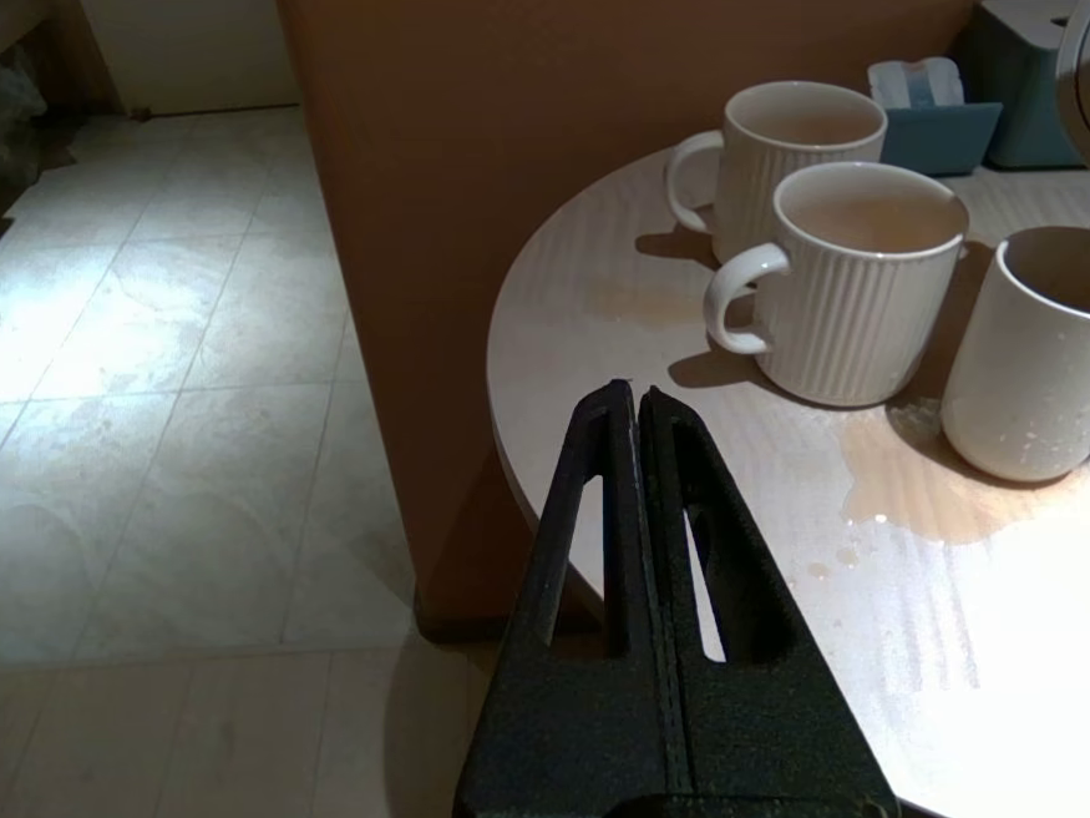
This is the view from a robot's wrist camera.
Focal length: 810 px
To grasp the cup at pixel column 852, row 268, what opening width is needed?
3.6 in
